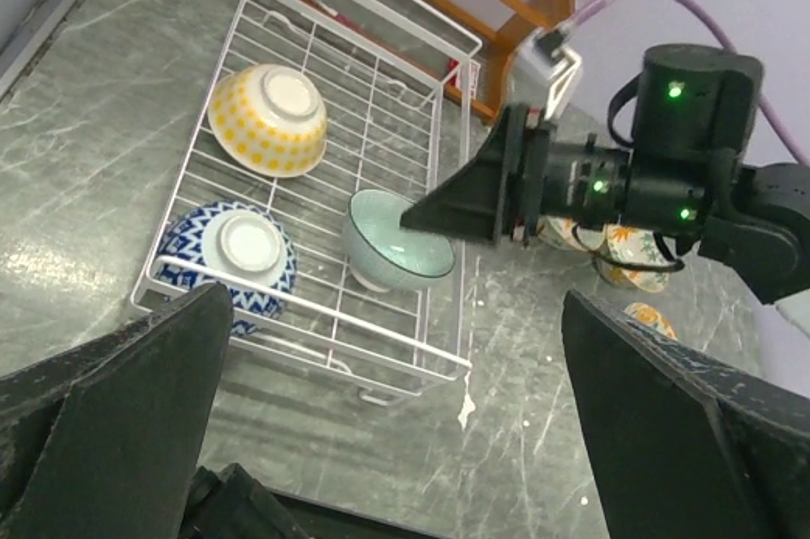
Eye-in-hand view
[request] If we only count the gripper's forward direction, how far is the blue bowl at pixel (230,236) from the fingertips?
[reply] 21.0 centimetres.
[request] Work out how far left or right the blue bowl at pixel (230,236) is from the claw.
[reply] 13.3 centimetres left.
